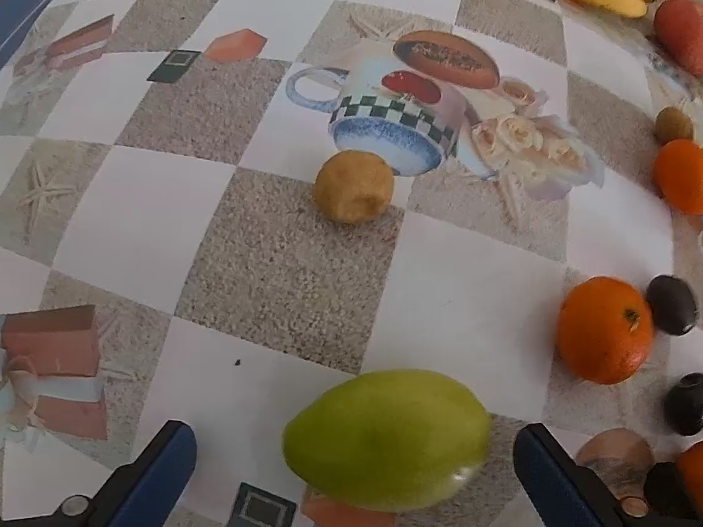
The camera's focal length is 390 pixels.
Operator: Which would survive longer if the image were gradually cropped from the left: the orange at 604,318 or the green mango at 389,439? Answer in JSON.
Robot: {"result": "the orange"}
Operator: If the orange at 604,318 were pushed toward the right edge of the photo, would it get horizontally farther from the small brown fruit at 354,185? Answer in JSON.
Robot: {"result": "yes"}
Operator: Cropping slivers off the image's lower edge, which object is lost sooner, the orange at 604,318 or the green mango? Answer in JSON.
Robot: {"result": "the green mango"}
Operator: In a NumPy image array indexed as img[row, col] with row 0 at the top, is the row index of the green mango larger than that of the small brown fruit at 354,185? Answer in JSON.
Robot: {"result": "yes"}
